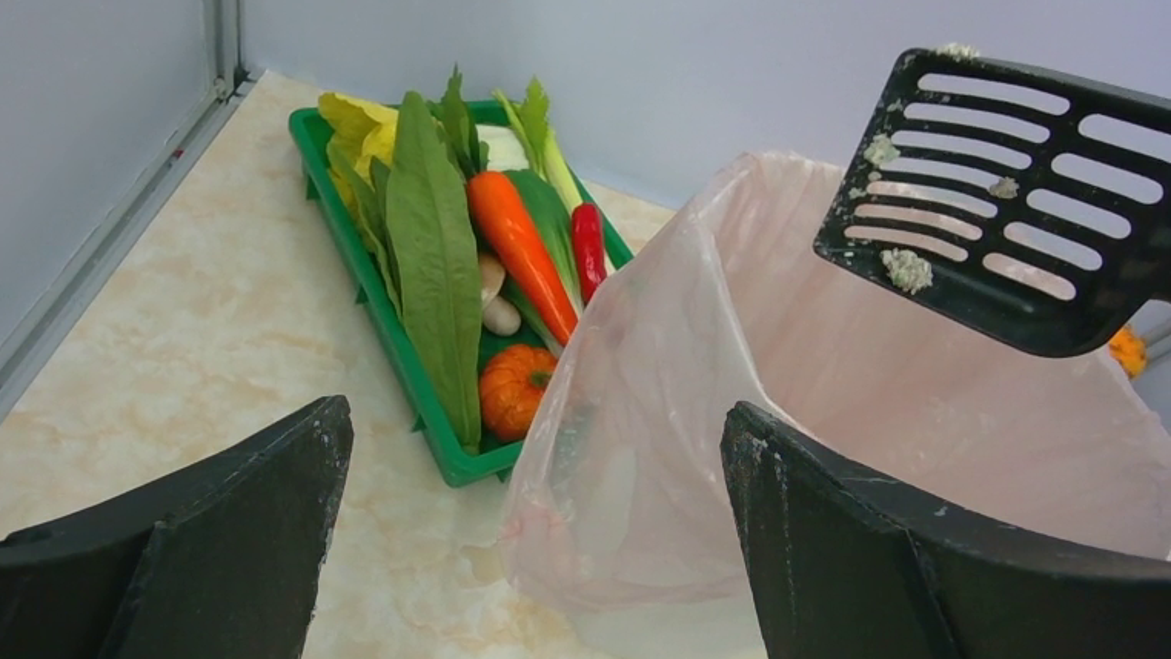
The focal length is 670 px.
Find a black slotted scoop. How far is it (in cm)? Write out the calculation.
Location: (1001, 209)
Edges: (977, 329), (1043, 70)
Size in pixels = sqrt((1043 - 977)^2 + (329 - 70)^2) = 267 px
Actual size ≈ 10.1 cm
Depth = focal length * actual size / size in pixels = 670 * 10.1 / 267 = 25.3 cm
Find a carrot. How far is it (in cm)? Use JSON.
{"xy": [498, 212], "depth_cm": 52.7}
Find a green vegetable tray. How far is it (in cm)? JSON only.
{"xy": [463, 466], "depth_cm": 42.7}
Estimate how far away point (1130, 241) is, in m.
0.235
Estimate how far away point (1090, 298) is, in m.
0.252
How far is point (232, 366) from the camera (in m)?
0.483
